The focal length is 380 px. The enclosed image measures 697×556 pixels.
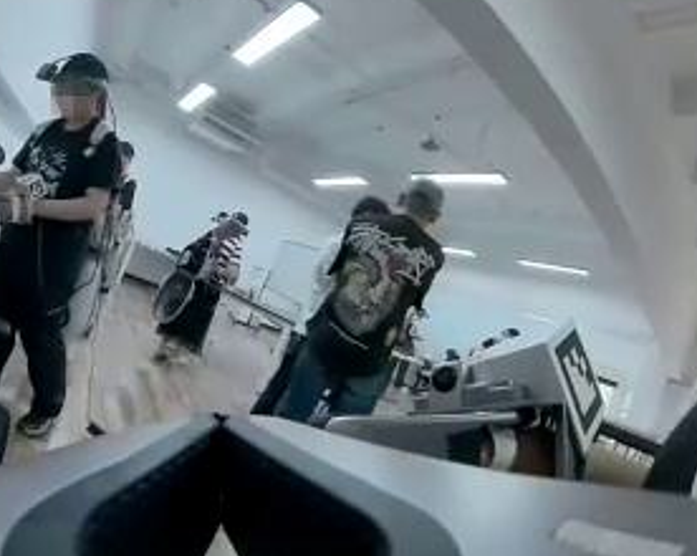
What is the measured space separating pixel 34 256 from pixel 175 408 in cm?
153.2

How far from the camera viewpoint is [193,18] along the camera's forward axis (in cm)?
289.2

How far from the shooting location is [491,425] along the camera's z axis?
0.627ft

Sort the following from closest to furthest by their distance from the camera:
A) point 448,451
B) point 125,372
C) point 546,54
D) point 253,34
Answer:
point 448,451, point 546,54, point 125,372, point 253,34

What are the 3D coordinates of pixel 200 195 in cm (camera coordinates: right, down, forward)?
(-177.6, -101.5, 437.1)

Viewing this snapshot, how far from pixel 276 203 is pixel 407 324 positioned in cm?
377.3

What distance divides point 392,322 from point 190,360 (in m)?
2.39

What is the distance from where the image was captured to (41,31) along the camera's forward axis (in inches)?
56.95

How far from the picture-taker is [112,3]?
2.66 m

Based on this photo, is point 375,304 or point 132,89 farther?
point 132,89

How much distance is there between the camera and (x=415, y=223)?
60.11 inches

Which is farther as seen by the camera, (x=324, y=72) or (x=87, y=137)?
(x=324, y=72)

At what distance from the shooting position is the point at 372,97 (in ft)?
12.18

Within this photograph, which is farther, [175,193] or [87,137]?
[175,193]

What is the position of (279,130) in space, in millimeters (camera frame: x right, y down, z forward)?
(-861, -1999, 4894)

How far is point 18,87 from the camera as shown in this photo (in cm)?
150.6

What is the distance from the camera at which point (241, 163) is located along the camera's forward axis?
15.179 feet

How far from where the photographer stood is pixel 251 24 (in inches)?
113.72

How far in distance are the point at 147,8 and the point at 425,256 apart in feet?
11.47

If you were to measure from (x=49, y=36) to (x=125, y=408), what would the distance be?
2.43 m

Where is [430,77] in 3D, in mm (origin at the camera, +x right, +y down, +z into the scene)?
(782, -1683, 3155)

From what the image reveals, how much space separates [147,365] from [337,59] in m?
3.11

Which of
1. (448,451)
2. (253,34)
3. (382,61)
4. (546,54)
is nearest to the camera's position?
(448,451)
